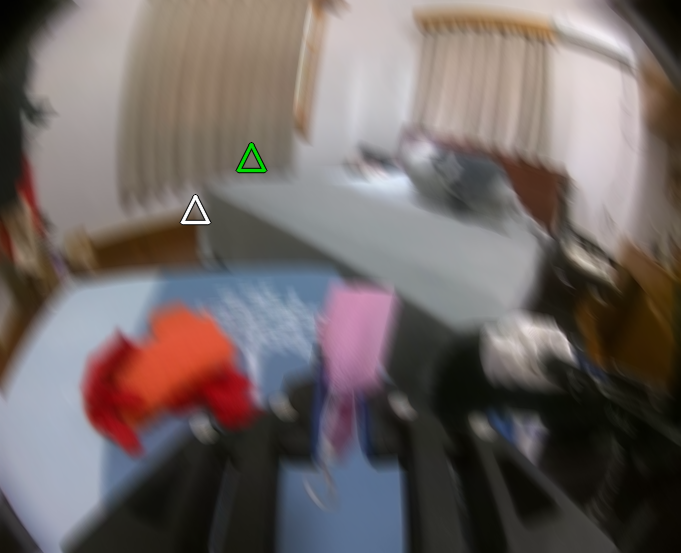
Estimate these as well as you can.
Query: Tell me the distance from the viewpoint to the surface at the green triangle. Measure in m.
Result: about 1.88m
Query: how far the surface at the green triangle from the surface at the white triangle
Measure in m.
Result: about 0.64m
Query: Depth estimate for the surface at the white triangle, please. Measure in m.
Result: about 1.83m
